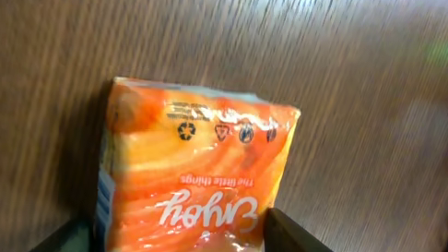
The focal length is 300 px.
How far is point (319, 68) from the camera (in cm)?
12.1
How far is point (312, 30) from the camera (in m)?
0.116
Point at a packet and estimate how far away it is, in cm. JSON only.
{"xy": [197, 138], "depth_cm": 7.6}
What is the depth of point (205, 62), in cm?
10.4
